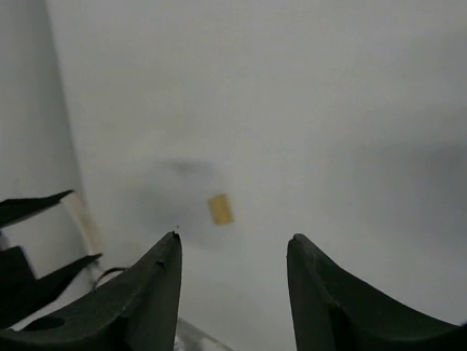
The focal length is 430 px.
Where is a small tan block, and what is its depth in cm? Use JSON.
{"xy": [219, 205], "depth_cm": 46.8}
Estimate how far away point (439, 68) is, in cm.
26.9
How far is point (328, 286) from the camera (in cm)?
9.4
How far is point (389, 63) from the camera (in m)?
0.29
